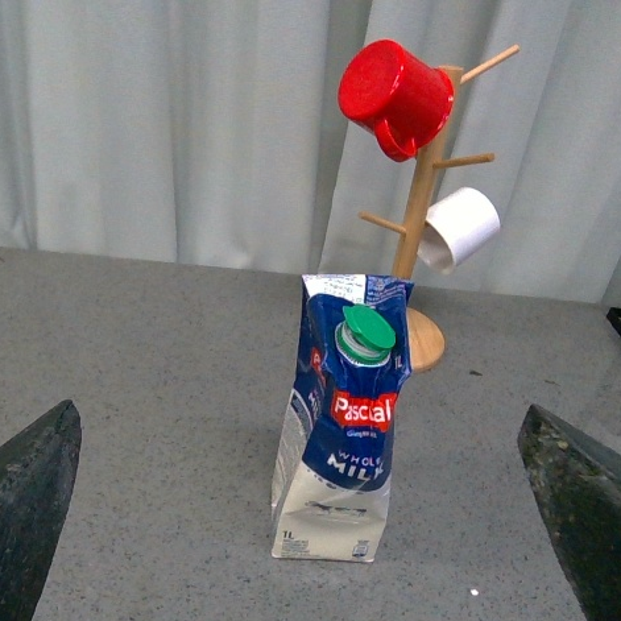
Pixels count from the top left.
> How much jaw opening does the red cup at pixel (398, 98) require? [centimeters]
Around 6.5 cm, I'd say.
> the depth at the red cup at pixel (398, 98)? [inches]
The camera is 16.0 in from the red cup at pixel (398, 98).
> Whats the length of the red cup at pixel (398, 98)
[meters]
I make the red cup at pixel (398, 98) about 0.093 m.
